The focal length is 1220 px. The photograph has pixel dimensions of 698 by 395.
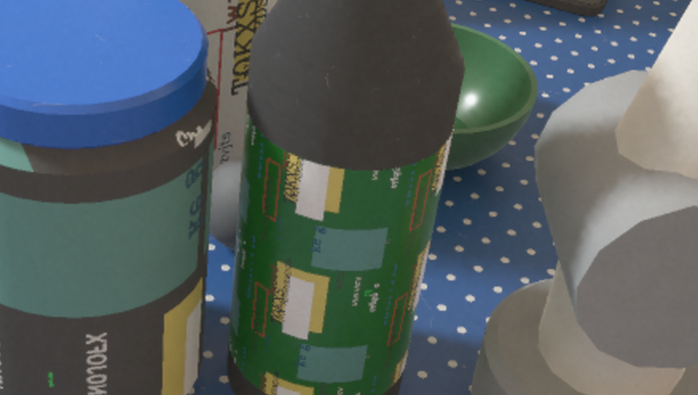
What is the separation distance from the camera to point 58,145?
0.334m

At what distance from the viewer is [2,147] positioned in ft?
1.107

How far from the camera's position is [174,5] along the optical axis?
37.7cm

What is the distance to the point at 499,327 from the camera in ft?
1.418

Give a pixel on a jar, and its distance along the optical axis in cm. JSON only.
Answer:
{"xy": [75, 199], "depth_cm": 34.2}

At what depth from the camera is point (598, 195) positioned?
14.46 inches
